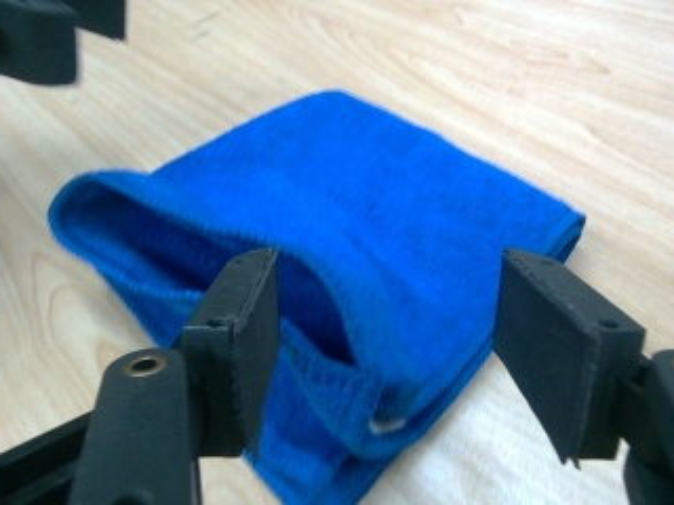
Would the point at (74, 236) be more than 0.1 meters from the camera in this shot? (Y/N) Y
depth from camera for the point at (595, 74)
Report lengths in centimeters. 24.9 centimeters
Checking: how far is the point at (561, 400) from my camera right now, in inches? 3.0 inches
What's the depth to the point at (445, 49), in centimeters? 28.3 centimeters
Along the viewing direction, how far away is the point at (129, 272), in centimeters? 17.5 centimeters
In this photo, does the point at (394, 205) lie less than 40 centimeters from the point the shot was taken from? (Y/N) Y
